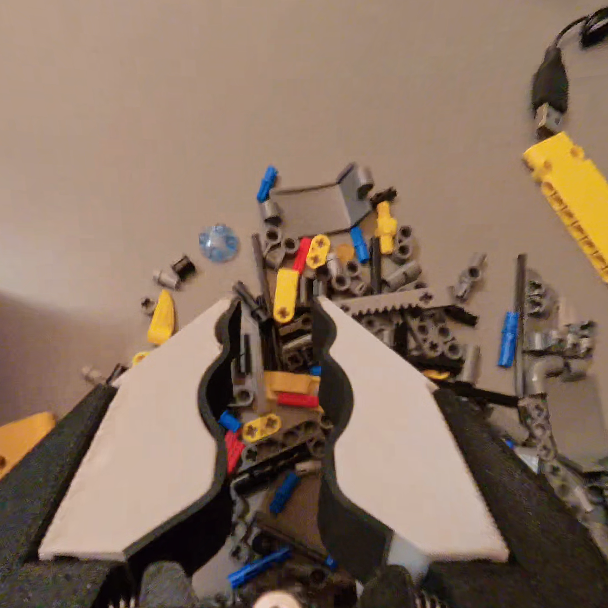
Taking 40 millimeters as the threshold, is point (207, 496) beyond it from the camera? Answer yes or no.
yes
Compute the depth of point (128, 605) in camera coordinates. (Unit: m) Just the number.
0.057
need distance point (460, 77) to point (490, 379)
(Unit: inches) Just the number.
5.9
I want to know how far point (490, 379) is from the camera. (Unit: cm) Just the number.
18.5
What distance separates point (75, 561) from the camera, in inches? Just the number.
2.3
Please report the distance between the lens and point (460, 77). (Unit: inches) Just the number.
9.1
